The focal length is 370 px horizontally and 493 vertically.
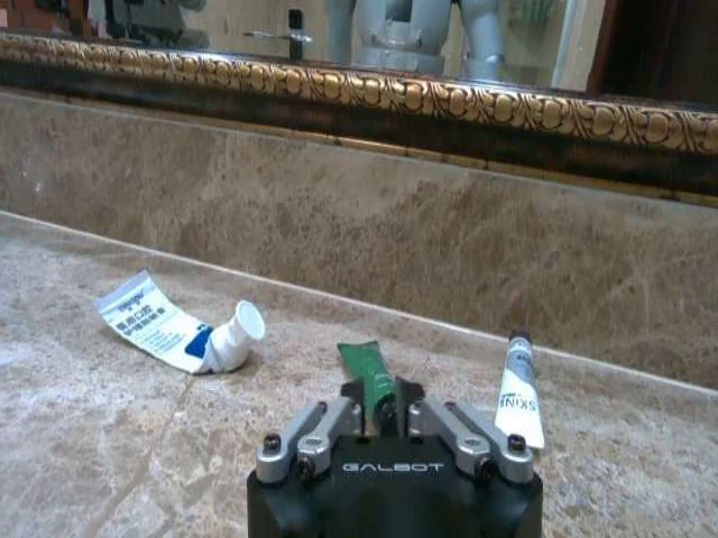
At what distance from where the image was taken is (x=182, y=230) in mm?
441

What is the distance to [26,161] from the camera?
1.572ft

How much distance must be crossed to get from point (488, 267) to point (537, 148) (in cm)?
9.2

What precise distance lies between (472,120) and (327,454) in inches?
10.65

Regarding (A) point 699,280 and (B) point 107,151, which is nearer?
(A) point 699,280

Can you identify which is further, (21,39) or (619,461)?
(21,39)

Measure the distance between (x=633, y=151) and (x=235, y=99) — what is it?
1.218 feet

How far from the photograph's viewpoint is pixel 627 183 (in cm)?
31.5

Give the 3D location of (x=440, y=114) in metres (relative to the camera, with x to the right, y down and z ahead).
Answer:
(0.070, -0.109, 0.328)

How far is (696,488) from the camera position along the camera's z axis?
0.794 ft

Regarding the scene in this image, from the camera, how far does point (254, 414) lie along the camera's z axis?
0.26 meters

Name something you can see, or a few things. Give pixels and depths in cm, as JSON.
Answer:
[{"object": "white tube", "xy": [518, 387], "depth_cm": 28.3}, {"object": "green stick", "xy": [365, 361], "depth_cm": 30.1}, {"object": "white-blue packet", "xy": [168, 325], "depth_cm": 32.2}]

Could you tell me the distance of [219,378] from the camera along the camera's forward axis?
282 millimetres

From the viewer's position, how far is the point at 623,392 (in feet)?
1.04

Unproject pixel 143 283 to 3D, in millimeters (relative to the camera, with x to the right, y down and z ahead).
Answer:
(-203, 4, 338)

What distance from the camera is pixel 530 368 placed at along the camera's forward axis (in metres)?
0.30

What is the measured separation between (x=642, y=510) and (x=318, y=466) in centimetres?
22.1
